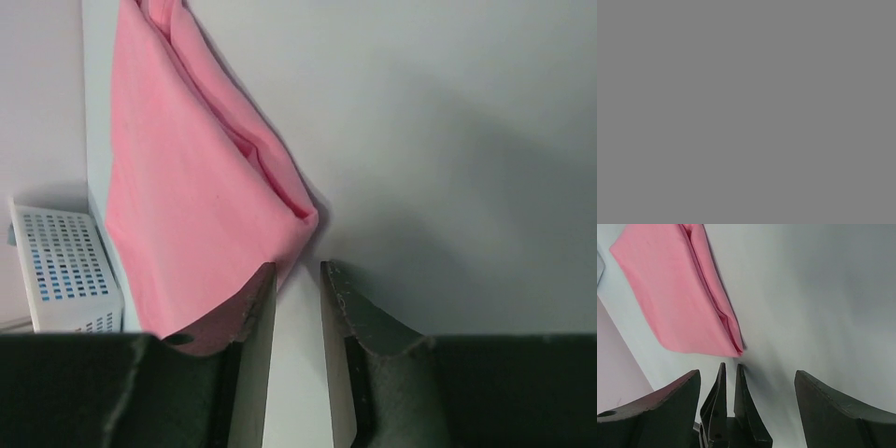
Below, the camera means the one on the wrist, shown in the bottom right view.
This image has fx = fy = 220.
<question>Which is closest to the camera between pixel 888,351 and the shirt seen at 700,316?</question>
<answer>It's pixel 888,351.</answer>
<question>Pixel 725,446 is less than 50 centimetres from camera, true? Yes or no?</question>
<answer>Yes.</answer>
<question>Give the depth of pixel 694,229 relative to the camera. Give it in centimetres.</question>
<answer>The depth is 24.5 centimetres.</answer>
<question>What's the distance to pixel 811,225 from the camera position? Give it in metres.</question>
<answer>Roughly 0.168 metres.</answer>
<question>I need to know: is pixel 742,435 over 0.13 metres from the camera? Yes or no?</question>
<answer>Yes.</answer>
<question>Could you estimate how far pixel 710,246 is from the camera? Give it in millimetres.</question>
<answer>It's about 256 millimetres away.</answer>
